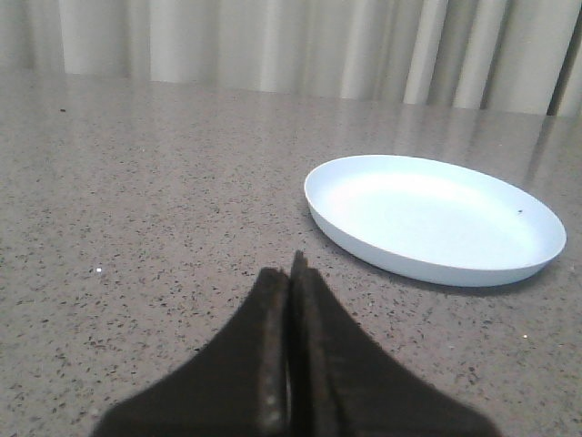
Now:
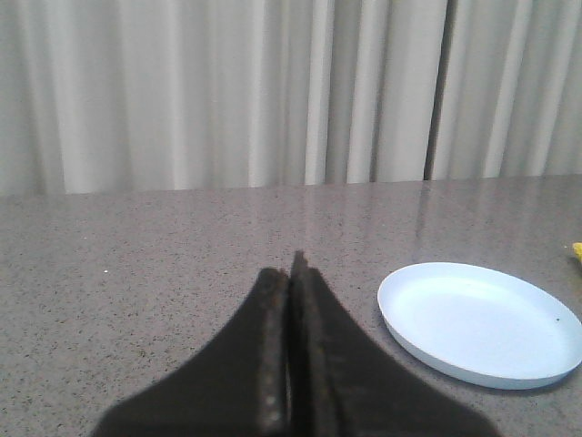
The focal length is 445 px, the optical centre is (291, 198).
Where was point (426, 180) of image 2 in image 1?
[550, 115]
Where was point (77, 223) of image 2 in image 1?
[159, 102]
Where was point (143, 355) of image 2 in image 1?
[216, 211]
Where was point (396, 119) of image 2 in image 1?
[526, 36]
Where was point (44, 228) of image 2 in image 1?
[125, 101]
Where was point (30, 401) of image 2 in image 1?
[88, 229]
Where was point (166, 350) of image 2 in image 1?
[243, 212]
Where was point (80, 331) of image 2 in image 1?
[151, 182]
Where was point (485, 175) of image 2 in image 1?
out of view
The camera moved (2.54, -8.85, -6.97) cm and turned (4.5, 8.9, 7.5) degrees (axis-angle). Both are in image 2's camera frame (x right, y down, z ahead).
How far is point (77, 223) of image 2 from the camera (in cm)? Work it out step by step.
In image 1: (159, 102)
Lens distortion: small
With the camera's turn undone = (159, 102) rotated by (-4.5, -8.9, -7.5) degrees = (72, 157)
Disparity in y = 157 - 223 = -66 px
Pixels from centre = 157 - 198 = -41 px
Depth = (focal length · move down - pixels from centre · move ahead) / disparity = (445 · (-8.85) - (-41) · (-6.97)) / (-66) = (-3938.25 - 285.77) / (-66) = -4224.02 / (-66) = 64.0 cm
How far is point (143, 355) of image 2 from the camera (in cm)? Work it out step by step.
In image 1: (216, 211)
Lens distortion: small
With the camera's turn undone = (216, 211) rotated by (-4.5, -8.9, -7.5) degrees = (147, 262)
Disparity in y = 262 - 355 = -93 px
Pixels from centre = 262 - 198 = 64 px
Depth = (focal length · move down - pixels from centre · move ahead) / disparity = (445 · (-8.85) - 64 · (-6.97)) / (-93) = (-3938.25 - (-446.08)) / (-93) = -3492.17 / (-93) = 37.6 cm
